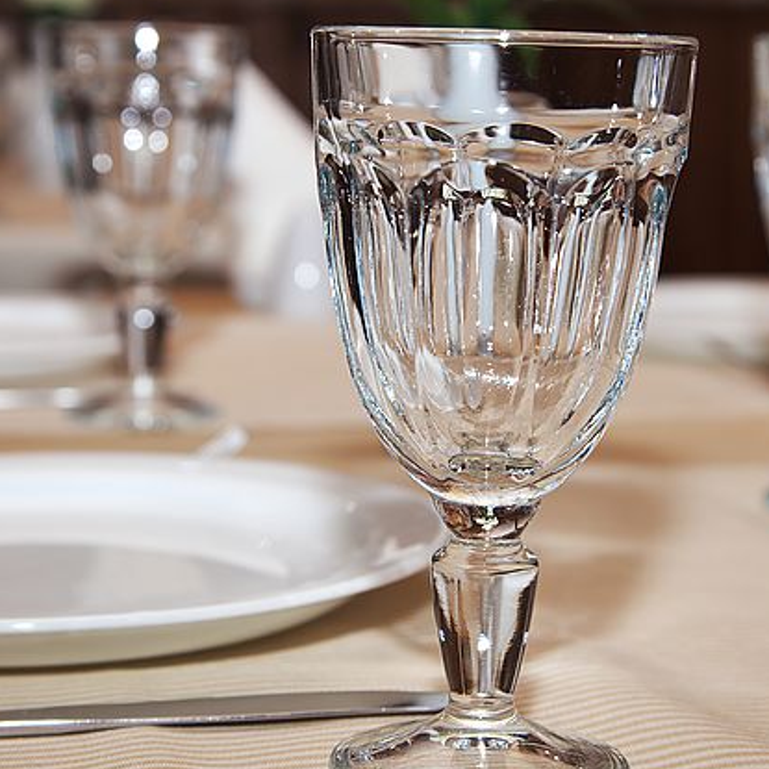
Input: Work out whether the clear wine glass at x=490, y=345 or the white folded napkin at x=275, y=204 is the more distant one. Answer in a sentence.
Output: Of the clear wine glass at x=490, y=345 and the white folded napkin at x=275, y=204, the one sitting further away is the white folded napkin.
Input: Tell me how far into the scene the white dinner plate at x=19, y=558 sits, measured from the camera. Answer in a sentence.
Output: From where the picture was taken, the white dinner plate at x=19, y=558 is about 0.857 meters away.
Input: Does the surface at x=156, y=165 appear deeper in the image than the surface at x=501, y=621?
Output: Yes.
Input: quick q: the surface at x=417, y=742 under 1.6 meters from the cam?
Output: Yes.
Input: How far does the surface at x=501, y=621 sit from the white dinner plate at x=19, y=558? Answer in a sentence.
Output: A straight line from the white dinner plate at x=19, y=558 to the surface at x=501, y=621 would be 0.196 meters long.
